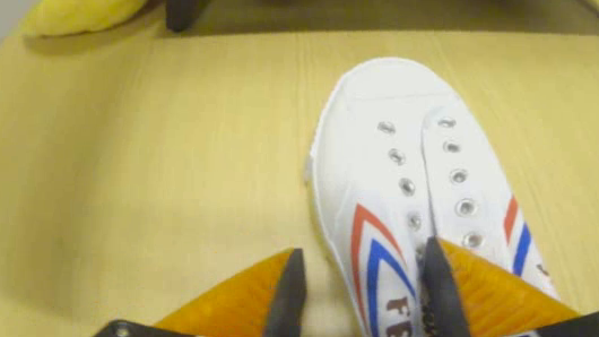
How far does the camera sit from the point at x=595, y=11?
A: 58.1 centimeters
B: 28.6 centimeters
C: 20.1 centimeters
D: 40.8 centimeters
B: 28.6 centimeters
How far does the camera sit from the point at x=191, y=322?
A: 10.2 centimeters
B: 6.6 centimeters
A: 10.2 centimeters
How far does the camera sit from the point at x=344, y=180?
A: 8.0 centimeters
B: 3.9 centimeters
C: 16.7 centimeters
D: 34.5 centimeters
C: 16.7 centimeters
